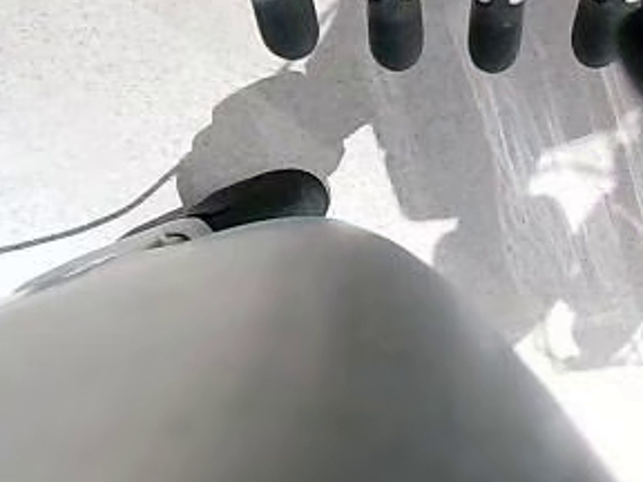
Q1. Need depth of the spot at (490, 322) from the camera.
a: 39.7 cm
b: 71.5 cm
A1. b

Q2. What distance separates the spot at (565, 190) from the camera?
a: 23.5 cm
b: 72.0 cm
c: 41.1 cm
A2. b

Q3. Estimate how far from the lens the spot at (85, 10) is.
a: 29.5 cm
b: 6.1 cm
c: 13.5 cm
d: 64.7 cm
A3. d

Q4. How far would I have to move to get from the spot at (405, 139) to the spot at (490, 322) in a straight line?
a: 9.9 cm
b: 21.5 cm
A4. b

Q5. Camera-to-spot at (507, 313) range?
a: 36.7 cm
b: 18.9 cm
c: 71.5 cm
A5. c

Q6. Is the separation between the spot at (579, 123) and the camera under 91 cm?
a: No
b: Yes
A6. b

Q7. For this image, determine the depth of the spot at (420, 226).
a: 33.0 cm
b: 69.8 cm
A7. b

